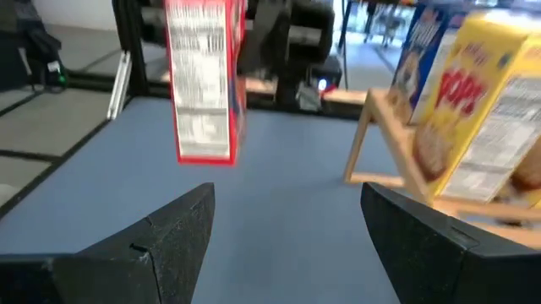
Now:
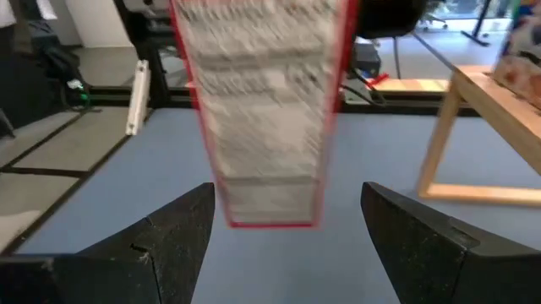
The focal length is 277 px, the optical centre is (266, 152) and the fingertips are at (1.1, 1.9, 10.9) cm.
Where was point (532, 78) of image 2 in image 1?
[402, 104]
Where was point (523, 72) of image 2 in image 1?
[399, 99]
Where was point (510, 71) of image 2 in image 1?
[394, 97]
